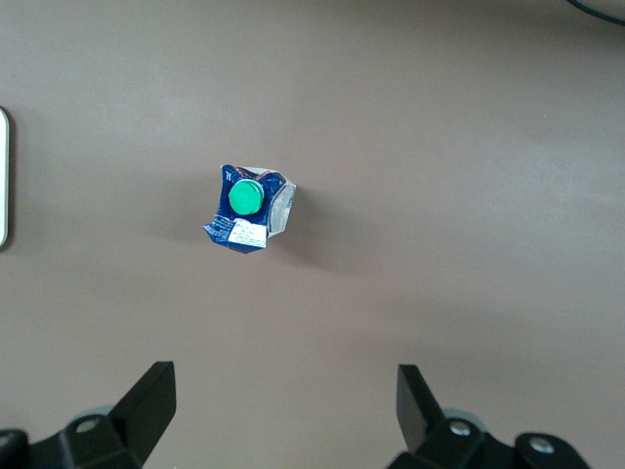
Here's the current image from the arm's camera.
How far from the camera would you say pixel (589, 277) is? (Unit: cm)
56.1 cm
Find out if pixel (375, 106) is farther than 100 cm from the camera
nope
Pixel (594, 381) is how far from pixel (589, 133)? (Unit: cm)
37.9 cm
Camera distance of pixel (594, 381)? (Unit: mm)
583 mm
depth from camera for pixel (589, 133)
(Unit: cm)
53.3 cm
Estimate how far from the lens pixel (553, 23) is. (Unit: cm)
51.4 cm
